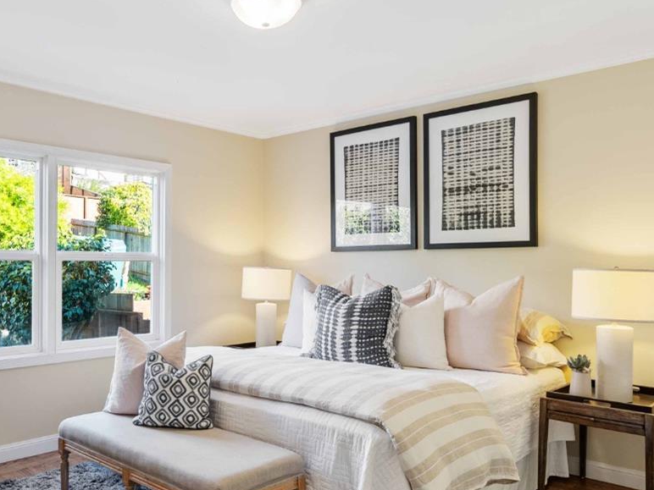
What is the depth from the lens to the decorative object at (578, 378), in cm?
292.3
